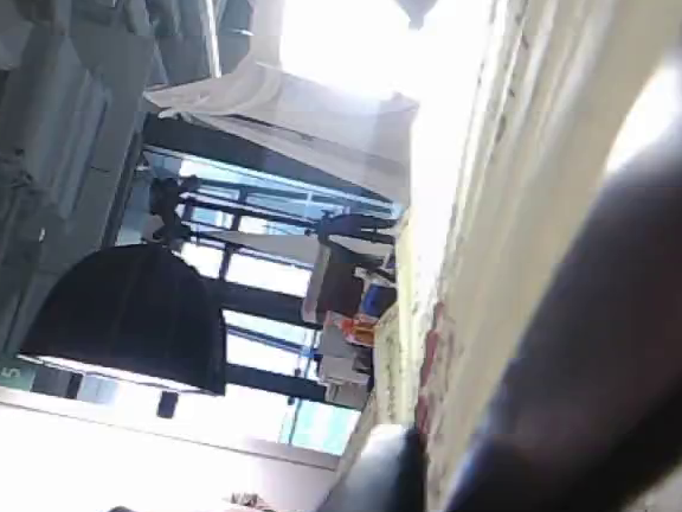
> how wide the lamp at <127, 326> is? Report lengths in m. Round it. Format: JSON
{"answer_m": 0.6}
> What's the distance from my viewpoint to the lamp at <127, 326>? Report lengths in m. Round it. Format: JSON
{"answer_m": 3.7}
